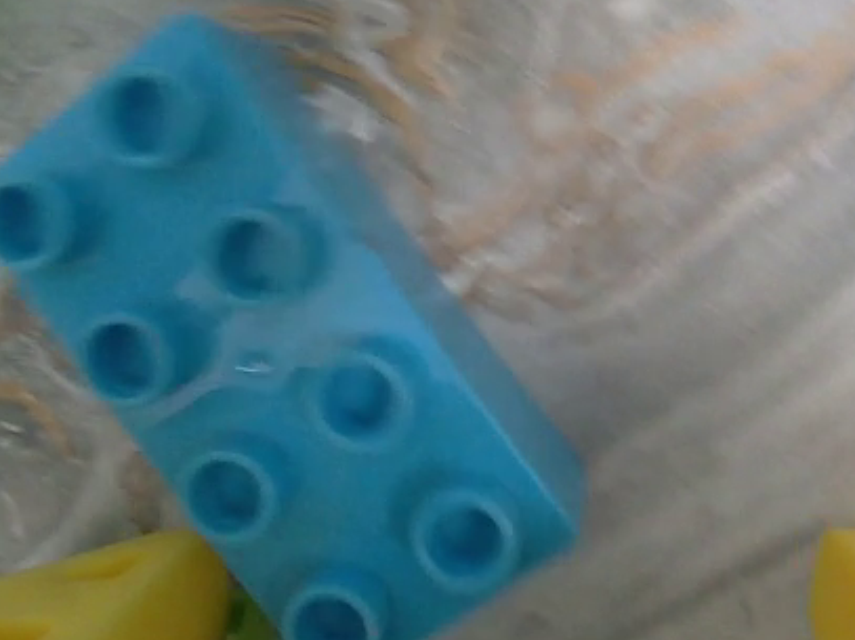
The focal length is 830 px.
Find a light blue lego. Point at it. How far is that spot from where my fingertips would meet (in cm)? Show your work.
Where the fingertips would meet: at (517, 577), depth ~ 9.3 cm
Light blue lego: at (227, 278), depth ~ 7.4 cm
Ahead = object depth - fingertip depth = 7.4 - 9.3 = -1.9 cm
Right of the fingertips ~ -2.6 cm
Down from the fingertips ~ -3.4 cm
Total distance = sqrt(ahead**2 + right**2 + down**2) = sqrt((-1.9)**2 + (-2.6)**2 + (-3.4)**2) = 4.7 cm
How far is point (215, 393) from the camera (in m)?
0.077
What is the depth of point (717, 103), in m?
0.091
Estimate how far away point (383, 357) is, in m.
0.074
